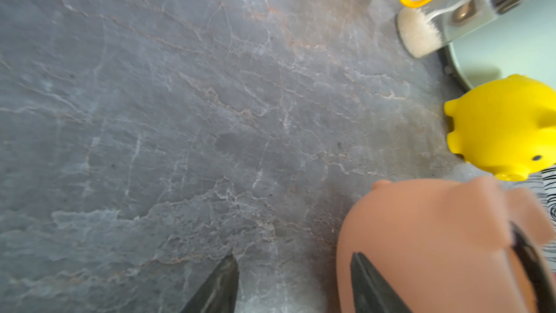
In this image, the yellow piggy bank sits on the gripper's right.
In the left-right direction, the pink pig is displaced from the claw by 6cm to the right.
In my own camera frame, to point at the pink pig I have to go up.
